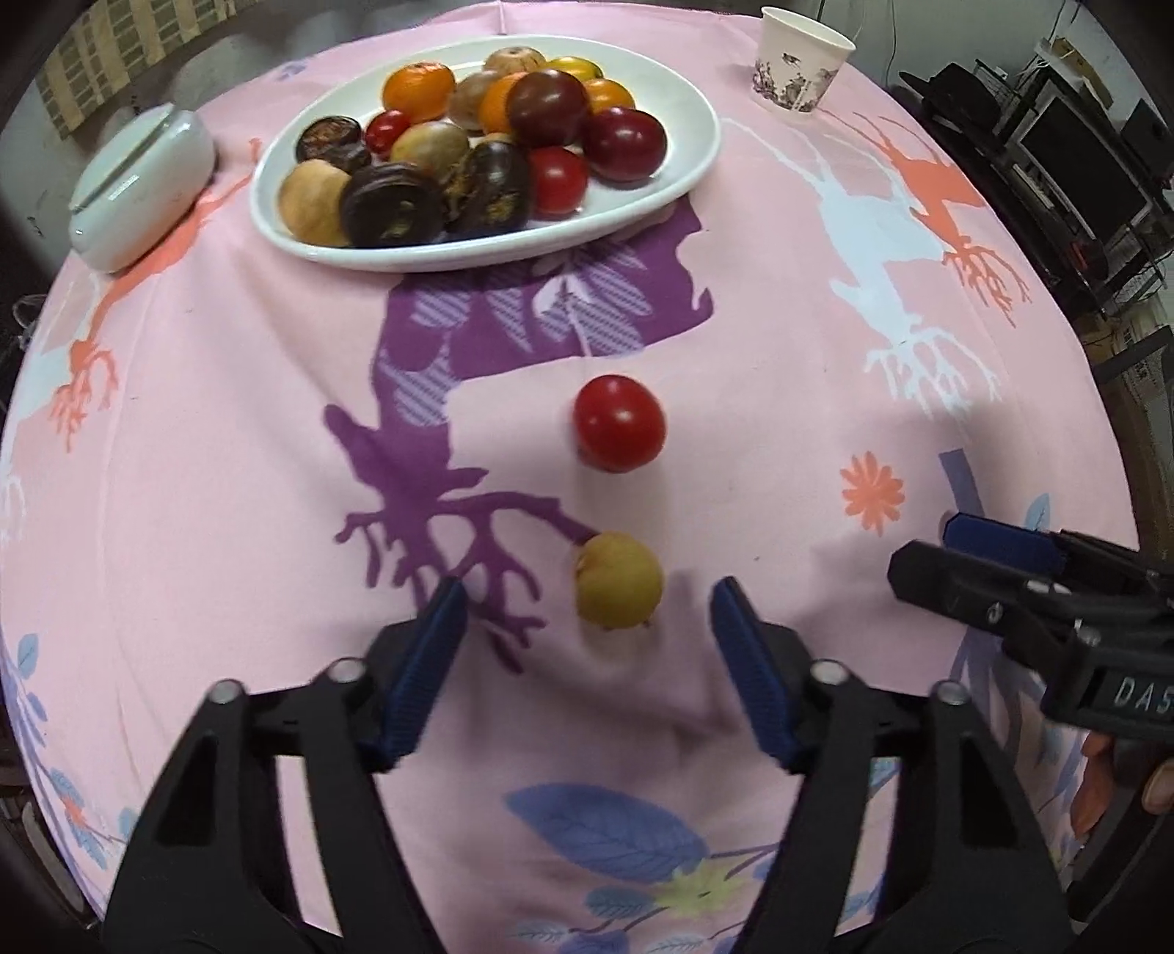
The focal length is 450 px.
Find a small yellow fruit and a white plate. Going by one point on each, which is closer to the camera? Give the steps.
Small yellow fruit: pixel (618, 582), depth: about 12.0 cm
White plate: pixel (705, 133), depth: about 18.1 cm
Depths: 12.0 < 18.1
Closer: small yellow fruit
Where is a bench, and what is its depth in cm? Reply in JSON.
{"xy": [221, 441], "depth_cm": 14.2}
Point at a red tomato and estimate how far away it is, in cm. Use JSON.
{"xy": [618, 424], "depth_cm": 13.3}
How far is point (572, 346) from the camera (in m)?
0.165
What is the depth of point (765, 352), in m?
0.172
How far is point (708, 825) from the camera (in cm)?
11.5
